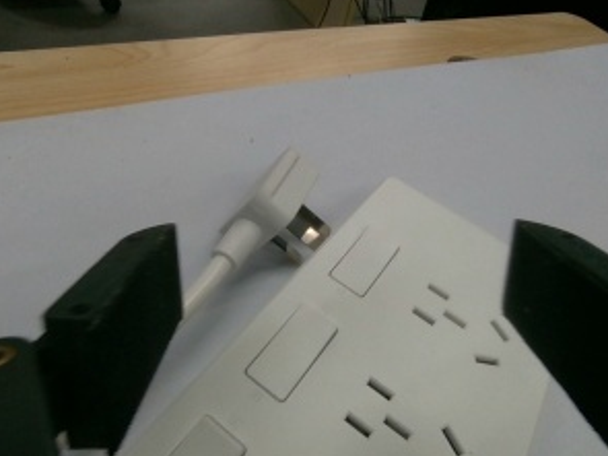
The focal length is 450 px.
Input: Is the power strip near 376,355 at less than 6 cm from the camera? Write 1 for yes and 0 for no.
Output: 0
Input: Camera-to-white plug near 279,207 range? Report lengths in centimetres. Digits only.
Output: 15.7
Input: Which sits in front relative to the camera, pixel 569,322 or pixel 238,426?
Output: pixel 569,322
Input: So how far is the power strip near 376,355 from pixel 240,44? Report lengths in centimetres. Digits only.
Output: 26.9
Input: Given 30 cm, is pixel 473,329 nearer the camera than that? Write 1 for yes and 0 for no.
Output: 1
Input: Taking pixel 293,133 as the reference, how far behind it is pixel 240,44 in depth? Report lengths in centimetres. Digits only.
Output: 9.0
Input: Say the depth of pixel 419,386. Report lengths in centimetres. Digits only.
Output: 13.2
